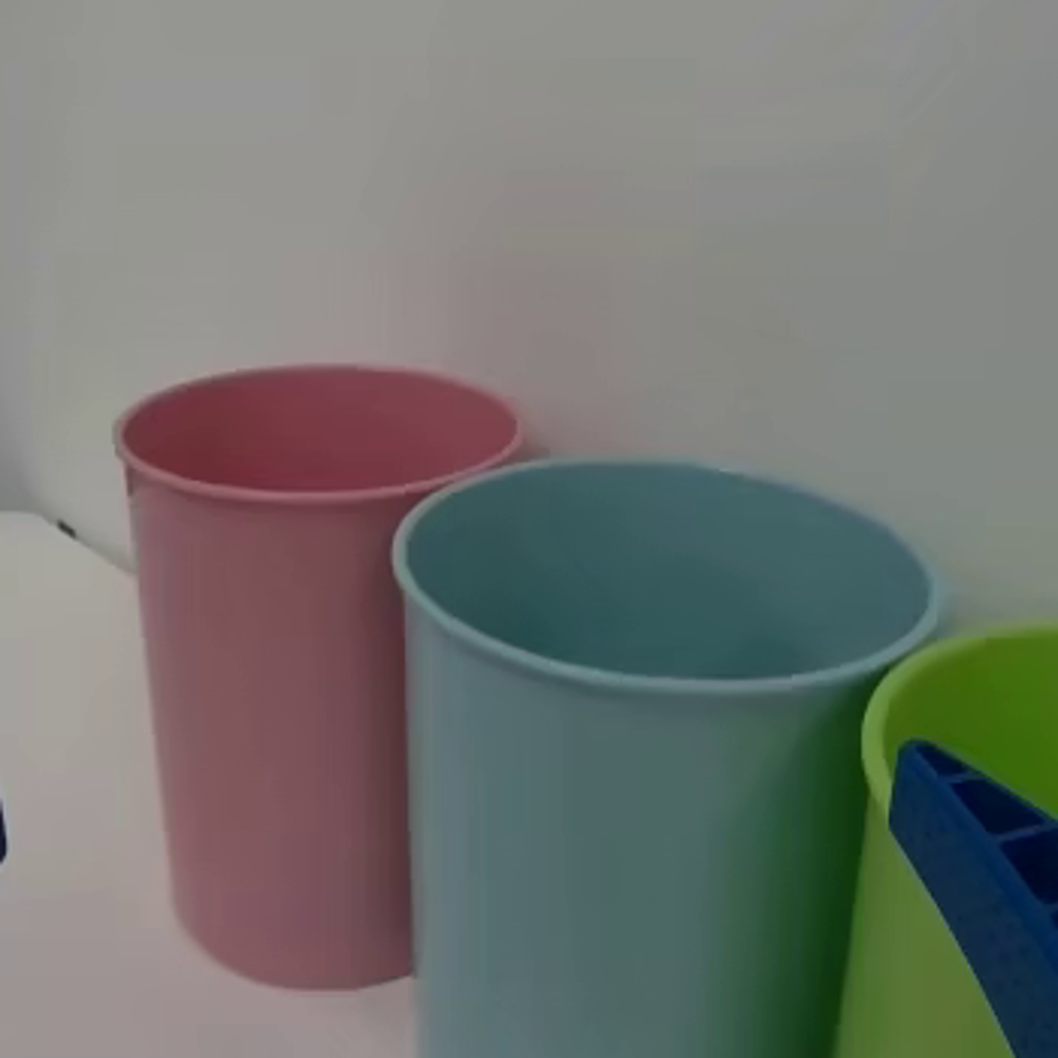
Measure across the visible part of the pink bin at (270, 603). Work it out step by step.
Actual span ≈ 25.9 cm
Edges: (210, 950), (333, 368)
Span in pixels = √((333 - 210)² + (950 - 368)²) = 595 px
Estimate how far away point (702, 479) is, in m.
0.429
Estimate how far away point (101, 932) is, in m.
0.519
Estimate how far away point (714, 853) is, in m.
0.311
